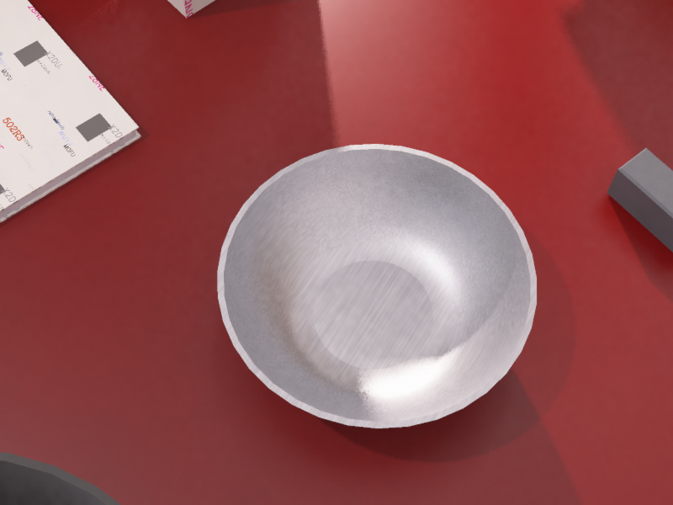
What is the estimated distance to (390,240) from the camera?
525 millimetres

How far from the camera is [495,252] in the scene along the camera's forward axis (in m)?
0.498

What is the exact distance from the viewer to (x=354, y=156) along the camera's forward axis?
50.8 centimetres

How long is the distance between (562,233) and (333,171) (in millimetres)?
128

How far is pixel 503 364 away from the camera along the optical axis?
452 mm

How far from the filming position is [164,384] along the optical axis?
49.1 centimetres

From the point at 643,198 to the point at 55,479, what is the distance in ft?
1.075

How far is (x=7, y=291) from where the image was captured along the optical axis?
0.514 m

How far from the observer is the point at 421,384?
0.483 m

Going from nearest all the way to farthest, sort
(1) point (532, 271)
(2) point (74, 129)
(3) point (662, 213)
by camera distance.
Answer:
(1) point (532, 271)
(3) point (662, 213)
(2) point (74, 129)

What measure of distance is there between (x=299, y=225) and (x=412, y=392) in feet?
0.340

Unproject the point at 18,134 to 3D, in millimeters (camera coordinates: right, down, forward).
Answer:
(-174, -65, 550)

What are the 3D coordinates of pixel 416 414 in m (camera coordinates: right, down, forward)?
(0.036, 0.073, 0.453)

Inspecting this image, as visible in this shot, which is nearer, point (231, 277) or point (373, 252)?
point (231, 277)

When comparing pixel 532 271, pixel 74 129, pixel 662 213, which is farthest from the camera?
pixel 74 129

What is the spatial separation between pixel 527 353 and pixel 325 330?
0.333 feet

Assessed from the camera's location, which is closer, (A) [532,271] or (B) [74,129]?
(A) [532,271]

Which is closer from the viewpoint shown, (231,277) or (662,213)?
(231,277)

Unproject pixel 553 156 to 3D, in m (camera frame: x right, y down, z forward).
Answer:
(0.121, -0.054, 0.560)

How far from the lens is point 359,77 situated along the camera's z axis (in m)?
0.585

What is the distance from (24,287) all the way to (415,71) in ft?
0.824

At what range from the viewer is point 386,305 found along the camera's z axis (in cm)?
50.9

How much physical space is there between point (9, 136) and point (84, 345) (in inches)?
5.17
